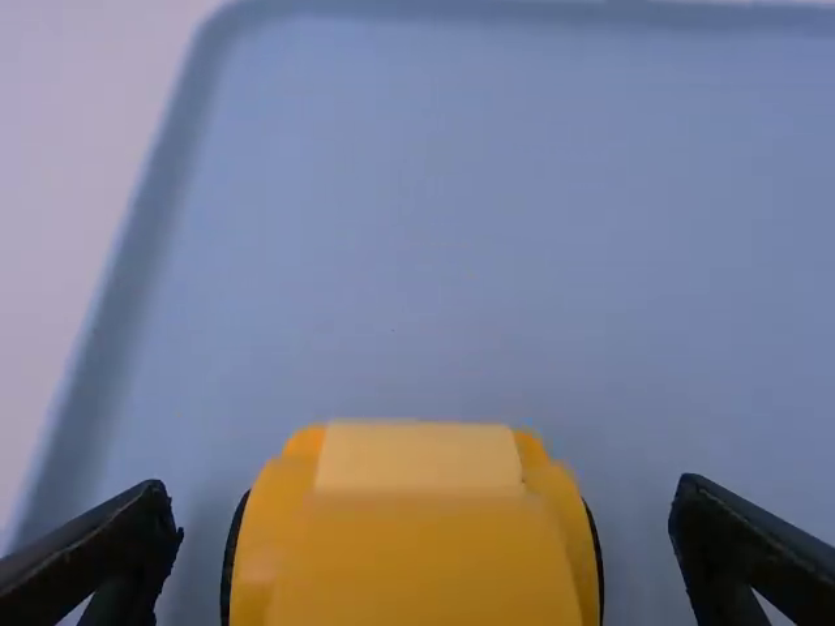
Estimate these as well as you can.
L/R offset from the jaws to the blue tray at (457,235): Right 1.0 centimetres.
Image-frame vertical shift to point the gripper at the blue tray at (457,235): Up.
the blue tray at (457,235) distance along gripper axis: 7.6 centimetres.
